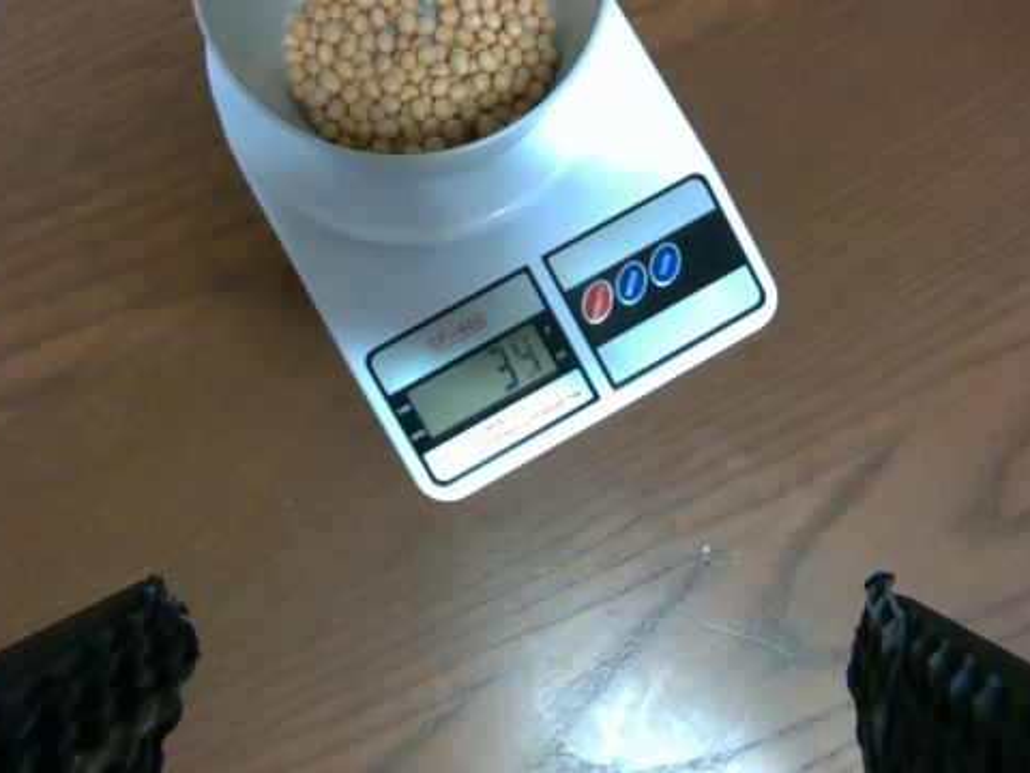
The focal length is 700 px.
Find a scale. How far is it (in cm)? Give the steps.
Position in the image: (528, 265)
Edge pixels: (297, 268), (655, 72)
Size in pixels = √((655 − 297)² + (268 − 72)²) = 408 px
Physical size ≈ 14.9 cm
Distance from the camera = focal length × physical size / size in pixels = 700 × 14.9 / 408 = 25.6 cm
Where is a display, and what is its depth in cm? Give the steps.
Position in the image: (513, 361)
Edge pixels: (420, 414), (546, 345)
Size in pixels = √((546 − 420)² + (414 − 345)²) = 144 px
Physical size ≈ 5.1 cm
Distance from the camera = focal length × physical size / size in pixels = 700 × 5.1 / 144 = 24.8 cm
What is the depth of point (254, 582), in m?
0.260
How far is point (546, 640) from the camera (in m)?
0.261
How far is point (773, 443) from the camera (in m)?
0.269
